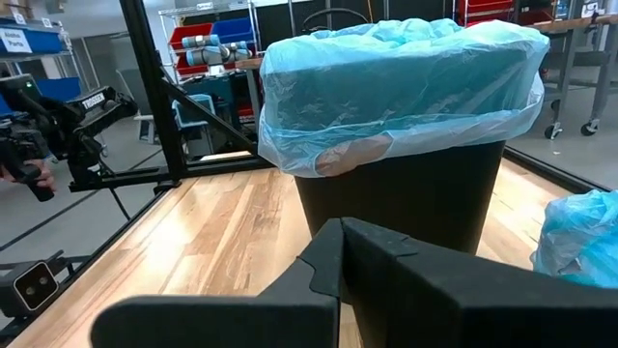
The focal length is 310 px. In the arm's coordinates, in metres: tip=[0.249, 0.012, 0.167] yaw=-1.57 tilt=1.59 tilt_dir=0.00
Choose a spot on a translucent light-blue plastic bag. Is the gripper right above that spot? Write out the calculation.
Translucent light-blue plastic bag: pixel (391, 88)
Where the gripper would land: below the picture
Offset right in the picture ≈ 0.049 m
Offset up in the picture ≈ 0.118 m
Picture right, in the arm's axes = (cos(yaw), sin(yaw)) = (cos(-1.57), sin(-1.57)) = (0.001, -1.000)
Picture up, in the arm's axes = (-sin(yaw), cos(yaw)) = (1.000, 0.001)
Move = offset right * picture right + offset up * picture up = 0.049 * (0.001, -1.000) + 0.118 * (1.000, 0.001) = (0.118, -0.049) m
Goal = tip + move = (0.249, 0.012) + (0.118, -0.049) = (0.367, -0.037) m
Distance to move = sqrt(0.118^2 + (-0.049)^2) = 0.128 m
Lined up (within 0.02 m)? 0.128 >= 0.02, so no
